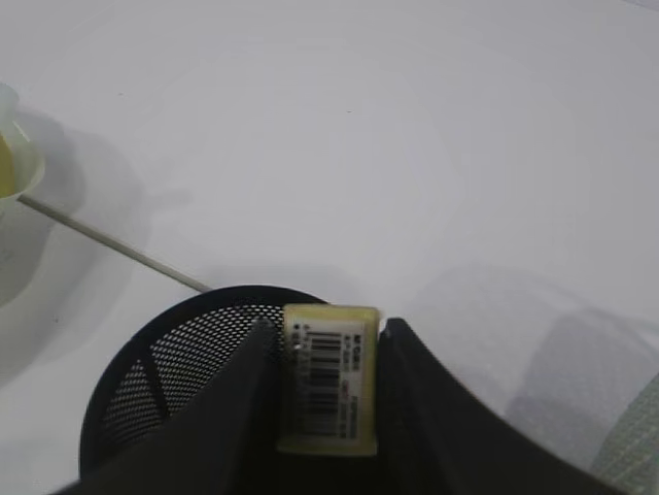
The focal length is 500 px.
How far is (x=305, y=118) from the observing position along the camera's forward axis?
1.278ft

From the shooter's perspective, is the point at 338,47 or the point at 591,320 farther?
the point at 338,47

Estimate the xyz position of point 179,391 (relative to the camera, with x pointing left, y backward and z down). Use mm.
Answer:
(52, -176, 56)

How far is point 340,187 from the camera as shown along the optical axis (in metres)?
0.342

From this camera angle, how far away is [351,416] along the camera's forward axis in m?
0.108

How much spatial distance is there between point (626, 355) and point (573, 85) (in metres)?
0.278

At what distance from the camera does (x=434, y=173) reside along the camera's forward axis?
36.1cm

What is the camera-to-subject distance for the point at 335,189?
341 mm

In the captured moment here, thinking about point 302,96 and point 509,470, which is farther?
point 302,96

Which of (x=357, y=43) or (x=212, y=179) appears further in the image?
(x=357, y=43)

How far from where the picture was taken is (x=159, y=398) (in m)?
0.168

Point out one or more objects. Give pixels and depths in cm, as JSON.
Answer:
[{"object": "pen holder", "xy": [166, 361], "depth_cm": 15.8}, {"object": "eraser", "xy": [327, 378], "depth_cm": 10.8}]

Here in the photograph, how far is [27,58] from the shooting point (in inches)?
15.96

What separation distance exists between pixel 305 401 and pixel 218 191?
23.9 centimetres

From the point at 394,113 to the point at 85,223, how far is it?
0.784 feet

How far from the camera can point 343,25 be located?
0.495m

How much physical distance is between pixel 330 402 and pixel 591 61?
0.504m

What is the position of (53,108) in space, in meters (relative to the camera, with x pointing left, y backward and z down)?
(0.200, -0.367, -0.086)
